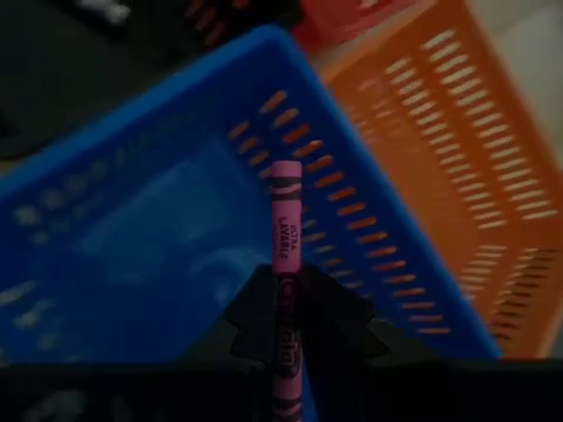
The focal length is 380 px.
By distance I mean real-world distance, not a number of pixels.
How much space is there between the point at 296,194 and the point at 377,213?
2.06 inches

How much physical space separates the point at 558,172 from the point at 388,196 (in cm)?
12.4

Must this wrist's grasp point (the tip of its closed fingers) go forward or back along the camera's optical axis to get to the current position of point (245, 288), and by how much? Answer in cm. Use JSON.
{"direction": "back", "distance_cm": 2.6}

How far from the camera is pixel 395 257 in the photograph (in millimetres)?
149

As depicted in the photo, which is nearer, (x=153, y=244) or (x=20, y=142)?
(x=20, y=142)

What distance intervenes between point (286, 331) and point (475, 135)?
6.85 inches

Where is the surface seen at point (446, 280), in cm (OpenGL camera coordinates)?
(6.1, -2.6, -14.5)

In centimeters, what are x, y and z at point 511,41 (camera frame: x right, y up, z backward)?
(19.2, 14.2, -33.0)

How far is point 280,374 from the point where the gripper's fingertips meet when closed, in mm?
26

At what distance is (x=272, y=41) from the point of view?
12.1cm

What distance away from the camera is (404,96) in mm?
223

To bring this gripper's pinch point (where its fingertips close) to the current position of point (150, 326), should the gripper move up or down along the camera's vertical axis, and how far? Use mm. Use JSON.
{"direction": "down", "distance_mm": 24}

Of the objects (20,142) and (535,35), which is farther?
(535,35)

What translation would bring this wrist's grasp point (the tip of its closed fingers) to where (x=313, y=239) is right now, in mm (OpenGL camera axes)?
(11, 7, -58)

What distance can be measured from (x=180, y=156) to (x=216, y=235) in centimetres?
3.6

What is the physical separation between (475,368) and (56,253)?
5.20 inches

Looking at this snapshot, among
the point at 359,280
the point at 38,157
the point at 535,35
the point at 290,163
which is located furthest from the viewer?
the point at 535,35

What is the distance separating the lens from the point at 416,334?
0.164 m

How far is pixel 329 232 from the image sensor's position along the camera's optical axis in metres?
0.161

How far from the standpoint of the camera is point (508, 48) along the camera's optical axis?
0.325m

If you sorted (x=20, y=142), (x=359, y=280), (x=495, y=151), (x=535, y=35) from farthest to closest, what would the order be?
(x=535, y=35), (x=495, y=151), (x=359, y=280), (x=20, y=142)

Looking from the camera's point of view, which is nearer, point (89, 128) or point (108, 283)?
point (89, 128)

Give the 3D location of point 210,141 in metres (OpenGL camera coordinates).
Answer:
(-0.031, 0.030, -0.164)

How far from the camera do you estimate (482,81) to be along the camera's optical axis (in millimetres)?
199

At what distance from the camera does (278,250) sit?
0.099m

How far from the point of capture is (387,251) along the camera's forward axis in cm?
14.9

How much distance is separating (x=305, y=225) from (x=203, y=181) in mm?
48
